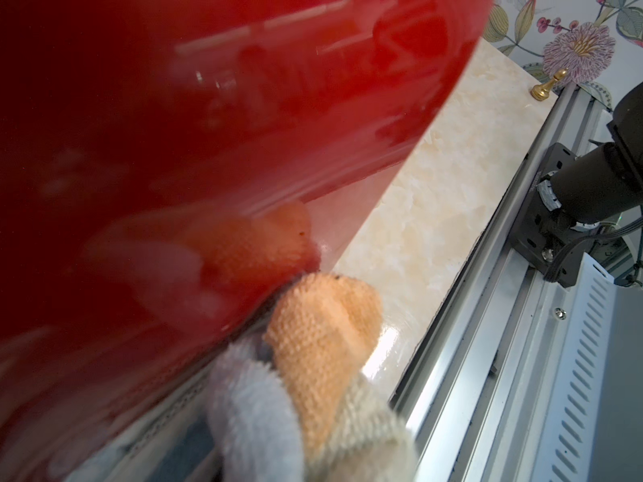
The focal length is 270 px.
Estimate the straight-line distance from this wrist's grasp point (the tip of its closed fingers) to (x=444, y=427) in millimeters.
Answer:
162

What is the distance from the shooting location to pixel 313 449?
5.6 cm

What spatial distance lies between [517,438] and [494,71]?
1.497 feet

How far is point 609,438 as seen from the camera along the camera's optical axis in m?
0.24

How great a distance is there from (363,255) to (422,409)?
113 mm

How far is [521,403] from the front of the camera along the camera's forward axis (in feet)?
0.74

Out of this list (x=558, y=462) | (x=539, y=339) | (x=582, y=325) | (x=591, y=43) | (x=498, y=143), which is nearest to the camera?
(x=558, y=462)

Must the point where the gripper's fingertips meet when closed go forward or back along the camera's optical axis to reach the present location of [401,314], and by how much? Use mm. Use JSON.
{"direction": "forward", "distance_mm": 127}

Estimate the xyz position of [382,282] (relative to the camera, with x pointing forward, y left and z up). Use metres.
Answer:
(0.229, -0.049, -0.031)

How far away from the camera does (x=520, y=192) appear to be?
335 mm

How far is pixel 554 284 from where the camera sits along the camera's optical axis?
0.29m

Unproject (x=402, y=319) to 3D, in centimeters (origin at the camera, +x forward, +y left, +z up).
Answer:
(22.2, -6.3, -5.8)

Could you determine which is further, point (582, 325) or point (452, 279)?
point (582, 325)

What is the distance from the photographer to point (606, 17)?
0.44 m

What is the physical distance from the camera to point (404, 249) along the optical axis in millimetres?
249

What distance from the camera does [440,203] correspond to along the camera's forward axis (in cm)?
28.7

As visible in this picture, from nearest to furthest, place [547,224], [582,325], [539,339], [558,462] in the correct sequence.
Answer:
1. [558,462]
2. [539,339]
3. [582,325]
4. [547,224]

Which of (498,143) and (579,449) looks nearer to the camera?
(579,449)

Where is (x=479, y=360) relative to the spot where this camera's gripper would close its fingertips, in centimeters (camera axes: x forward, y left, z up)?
(13.8, -13.6, -4.2)

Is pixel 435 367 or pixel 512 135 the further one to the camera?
pixel 512 135

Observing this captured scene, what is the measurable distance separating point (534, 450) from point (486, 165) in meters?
0.26

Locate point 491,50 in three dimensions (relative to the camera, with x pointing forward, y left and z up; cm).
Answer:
(46.2, -27.8, 29.3)

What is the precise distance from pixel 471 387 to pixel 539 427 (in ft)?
0.18

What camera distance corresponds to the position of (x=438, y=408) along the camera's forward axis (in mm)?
207

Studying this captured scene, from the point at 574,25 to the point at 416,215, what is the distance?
18.82 inches

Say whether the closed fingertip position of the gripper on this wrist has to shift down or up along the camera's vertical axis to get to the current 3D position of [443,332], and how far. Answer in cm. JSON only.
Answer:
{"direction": "down", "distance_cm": 2.3}

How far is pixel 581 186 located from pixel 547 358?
0.544 ft
